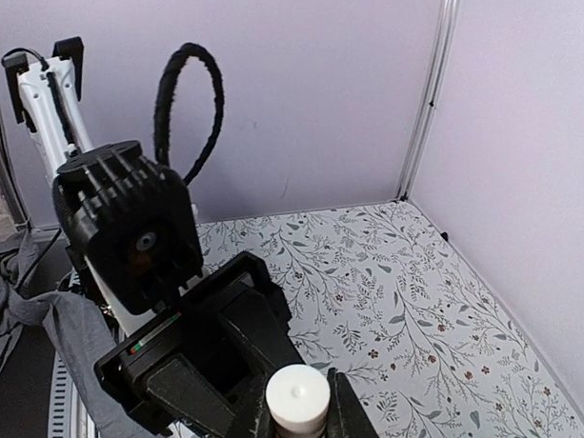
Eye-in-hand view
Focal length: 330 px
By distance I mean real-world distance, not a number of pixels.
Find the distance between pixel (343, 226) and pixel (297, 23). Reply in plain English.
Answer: 461 millimeters or so.
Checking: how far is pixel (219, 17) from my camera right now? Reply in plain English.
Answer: 523 millimeters or so.
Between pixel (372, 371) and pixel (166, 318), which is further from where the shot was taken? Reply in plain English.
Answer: Pixel (372, 371), I'd say.
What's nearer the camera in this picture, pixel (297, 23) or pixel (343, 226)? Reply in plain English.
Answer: Pixel (297, 23) is nearer.
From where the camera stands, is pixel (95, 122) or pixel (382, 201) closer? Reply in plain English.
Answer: Going with pixel (95, 122).
